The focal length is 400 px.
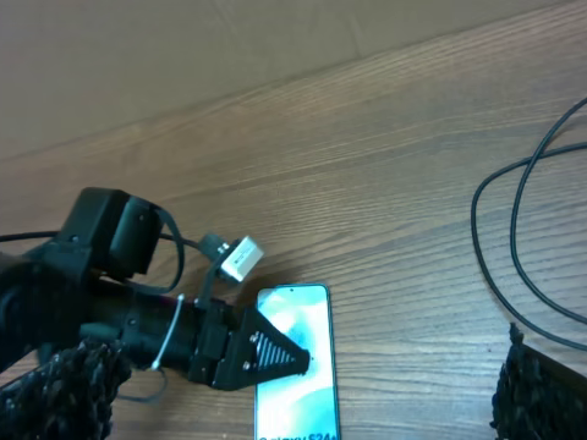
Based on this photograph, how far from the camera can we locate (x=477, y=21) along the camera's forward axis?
0.48m

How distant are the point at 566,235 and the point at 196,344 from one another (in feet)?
1.11

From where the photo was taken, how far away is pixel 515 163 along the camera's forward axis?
1.290 feet

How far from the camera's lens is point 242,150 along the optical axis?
0.56 m

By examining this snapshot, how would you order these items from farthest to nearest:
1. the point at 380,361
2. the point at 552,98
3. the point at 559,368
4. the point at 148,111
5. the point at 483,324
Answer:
the point at 148,111 → the point at 552,98 → the point at 380,361 → the point at 483,324 → the point at 559,368

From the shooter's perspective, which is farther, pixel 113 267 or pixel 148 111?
pixel 148 111

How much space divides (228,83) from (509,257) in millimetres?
446

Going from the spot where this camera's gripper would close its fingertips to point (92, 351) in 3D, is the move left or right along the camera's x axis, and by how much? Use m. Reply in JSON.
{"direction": "left", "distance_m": 0.048}

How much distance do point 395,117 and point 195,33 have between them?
28.2 centimetres

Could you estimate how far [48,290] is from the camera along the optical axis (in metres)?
0.26

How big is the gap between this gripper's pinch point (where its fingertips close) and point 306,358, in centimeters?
28.8

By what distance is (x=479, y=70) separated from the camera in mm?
457

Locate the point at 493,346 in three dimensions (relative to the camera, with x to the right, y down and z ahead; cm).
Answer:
(17.6, 11.1, 33.9)

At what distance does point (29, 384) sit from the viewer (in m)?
0.07

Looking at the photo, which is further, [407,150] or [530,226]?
[407,150]

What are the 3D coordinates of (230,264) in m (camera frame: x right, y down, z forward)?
(-0.056, 0.040, 0.361)

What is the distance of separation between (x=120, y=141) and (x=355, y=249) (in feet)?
1.53

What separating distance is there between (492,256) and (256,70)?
0.40m

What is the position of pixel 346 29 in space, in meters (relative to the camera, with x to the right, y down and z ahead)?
(0.068, -0.243, 0.502)

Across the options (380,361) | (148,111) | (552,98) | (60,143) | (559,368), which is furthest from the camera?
(60,143)

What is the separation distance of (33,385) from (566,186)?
1.415 ft

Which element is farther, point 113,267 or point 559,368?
point 113,267

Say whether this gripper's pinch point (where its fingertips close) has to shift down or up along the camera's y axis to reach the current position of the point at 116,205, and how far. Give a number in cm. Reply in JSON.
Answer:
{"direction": "up", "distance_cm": 4.5}

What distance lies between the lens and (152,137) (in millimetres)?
650

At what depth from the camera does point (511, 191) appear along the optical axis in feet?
1.27

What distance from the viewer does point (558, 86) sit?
1.345ft

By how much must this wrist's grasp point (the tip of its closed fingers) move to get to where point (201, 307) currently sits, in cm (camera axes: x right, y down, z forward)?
(-7.9, 3.7, 23.4)
